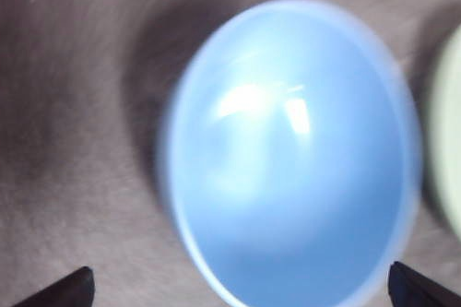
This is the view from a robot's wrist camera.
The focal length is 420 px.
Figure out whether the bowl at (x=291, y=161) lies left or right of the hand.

Right, as far as I can tell.

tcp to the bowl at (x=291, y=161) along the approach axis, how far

Roughly 11.7 centimeters ahead of the tips.

